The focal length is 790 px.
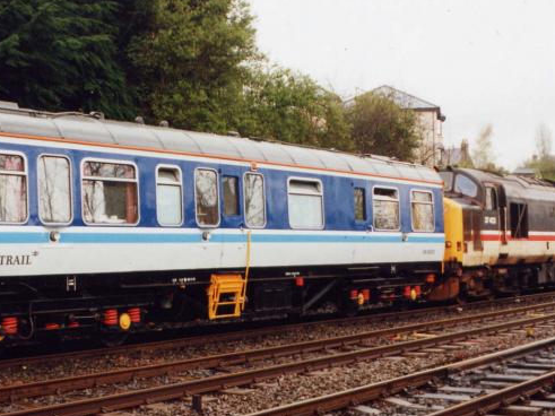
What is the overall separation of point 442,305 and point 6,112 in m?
14.6

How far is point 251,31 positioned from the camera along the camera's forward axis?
28621 millimetres

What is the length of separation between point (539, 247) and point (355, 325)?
10091 millimetres

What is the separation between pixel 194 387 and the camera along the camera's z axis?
9.51m

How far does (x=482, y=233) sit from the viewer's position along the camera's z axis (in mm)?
21724

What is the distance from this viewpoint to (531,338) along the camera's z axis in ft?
48.6

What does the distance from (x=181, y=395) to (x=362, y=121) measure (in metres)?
33.0

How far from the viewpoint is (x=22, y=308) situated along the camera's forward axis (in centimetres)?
1088

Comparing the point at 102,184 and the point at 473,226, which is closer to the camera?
the point at 102,184

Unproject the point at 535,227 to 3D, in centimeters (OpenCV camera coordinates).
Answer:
(769, 61, 2456)

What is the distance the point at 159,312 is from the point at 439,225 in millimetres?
8808

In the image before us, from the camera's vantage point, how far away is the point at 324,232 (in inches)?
639

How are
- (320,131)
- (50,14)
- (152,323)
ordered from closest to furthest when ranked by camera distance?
(152,323)
(50,14)
(320,131)

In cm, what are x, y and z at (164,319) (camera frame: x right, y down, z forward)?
(-201, 198, 1400)

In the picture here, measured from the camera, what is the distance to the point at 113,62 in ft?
78.0

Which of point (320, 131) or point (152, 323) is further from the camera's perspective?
point (320, 131)

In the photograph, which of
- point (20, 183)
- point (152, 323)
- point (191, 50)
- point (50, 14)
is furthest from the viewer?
point (191, 50)

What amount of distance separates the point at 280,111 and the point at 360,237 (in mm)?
14660

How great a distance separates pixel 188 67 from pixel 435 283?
10765 mm

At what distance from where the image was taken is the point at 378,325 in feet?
56.1

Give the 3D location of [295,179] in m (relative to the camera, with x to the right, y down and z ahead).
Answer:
(0.35, -0.56, 15.67)

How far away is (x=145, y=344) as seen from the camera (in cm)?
1308
